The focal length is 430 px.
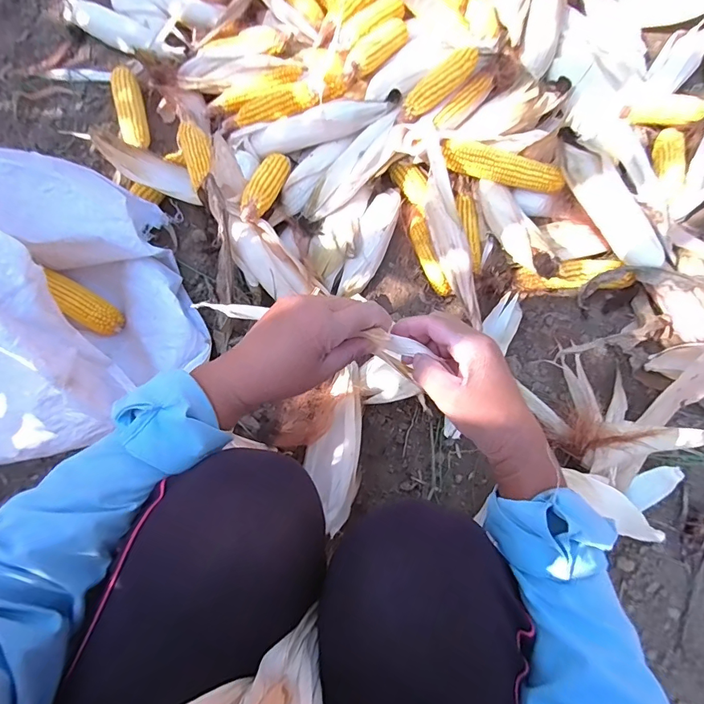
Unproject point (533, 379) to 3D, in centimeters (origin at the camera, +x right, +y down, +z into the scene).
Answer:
(29.4, 4.4, 68.9)

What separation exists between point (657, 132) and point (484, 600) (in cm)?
90.3

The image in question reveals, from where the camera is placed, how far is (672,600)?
0.615 meters

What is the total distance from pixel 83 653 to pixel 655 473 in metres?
0.703

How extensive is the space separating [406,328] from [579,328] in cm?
48.9

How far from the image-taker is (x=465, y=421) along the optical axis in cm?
29.8

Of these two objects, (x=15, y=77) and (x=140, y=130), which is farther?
(x=15, y=77)

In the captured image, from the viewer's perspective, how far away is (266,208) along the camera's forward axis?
2.099 feet

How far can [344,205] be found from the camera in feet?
2.292

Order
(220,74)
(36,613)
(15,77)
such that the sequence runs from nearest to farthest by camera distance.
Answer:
1. (36,613)
2. (220,74)
3. (15,77)

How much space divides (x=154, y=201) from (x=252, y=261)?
23.8cm

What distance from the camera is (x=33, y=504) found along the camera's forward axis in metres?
0.277

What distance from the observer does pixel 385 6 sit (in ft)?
2.529

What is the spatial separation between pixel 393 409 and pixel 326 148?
17.49 inches

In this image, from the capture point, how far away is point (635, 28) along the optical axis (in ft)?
2.718

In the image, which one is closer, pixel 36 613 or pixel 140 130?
pixel 36 613

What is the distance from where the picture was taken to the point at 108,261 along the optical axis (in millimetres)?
671

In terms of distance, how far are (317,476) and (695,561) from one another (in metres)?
0.566

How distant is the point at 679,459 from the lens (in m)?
0.651

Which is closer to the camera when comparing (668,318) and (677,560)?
(677,560)

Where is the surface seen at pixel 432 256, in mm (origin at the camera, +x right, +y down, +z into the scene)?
(135, -159, 710)

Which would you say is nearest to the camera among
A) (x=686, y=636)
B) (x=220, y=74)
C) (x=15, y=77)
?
(x=686, y=636)

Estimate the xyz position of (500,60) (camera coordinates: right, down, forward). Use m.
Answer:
(0.246, -0.483, 0.703)
